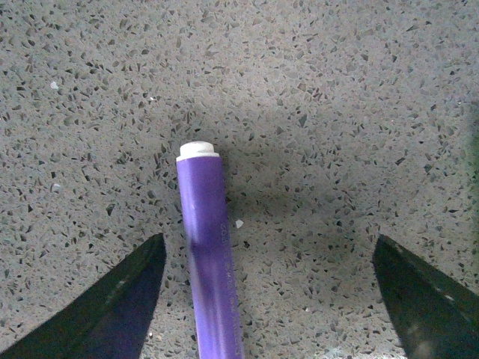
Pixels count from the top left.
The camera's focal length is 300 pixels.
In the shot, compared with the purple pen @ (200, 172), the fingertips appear lower.
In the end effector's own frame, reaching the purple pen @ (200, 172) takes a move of 2.2cm left, 2.1cm up and 1.4cm forward.
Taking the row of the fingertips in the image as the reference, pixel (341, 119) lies above it.
